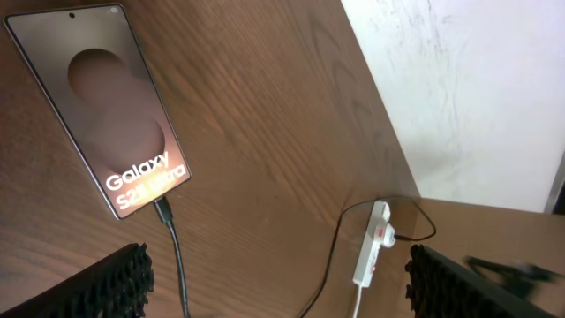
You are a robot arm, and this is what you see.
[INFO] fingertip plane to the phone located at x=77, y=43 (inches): 6.0
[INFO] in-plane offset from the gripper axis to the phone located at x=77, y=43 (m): left: 0.151, then up: 0.057
